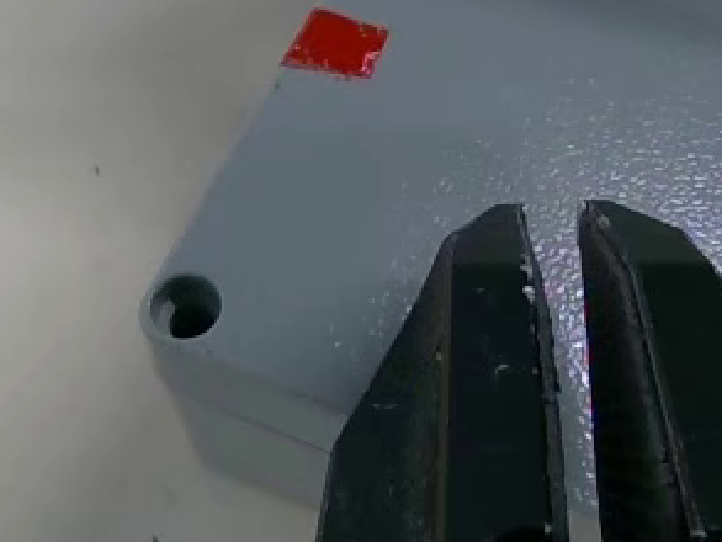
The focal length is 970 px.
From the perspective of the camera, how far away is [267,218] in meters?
0.116

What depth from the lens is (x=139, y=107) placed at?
179 millimetres

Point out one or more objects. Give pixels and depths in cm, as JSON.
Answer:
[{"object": "lid", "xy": [609, 84], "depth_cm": 12.2}]

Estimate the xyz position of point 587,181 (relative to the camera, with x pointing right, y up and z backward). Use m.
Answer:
(0.027, 0.011, -0.116)

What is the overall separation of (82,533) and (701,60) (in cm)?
11.0

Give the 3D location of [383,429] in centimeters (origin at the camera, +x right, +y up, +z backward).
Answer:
(0.2, -1.1, -7.1)

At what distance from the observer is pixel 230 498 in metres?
0.152

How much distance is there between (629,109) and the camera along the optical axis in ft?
0.396

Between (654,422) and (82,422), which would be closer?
(654,422)

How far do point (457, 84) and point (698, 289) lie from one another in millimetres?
55

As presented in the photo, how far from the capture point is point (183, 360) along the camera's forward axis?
112 mm

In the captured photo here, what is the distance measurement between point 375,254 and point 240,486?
5.4 centimetres

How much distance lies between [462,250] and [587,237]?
0.054 feet

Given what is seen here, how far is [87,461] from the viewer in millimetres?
153

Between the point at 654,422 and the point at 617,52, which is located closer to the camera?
the point at 654,422

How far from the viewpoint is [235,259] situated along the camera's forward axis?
114mm

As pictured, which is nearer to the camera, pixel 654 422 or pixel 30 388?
pixel 654 422

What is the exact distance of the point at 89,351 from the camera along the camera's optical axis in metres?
0.160
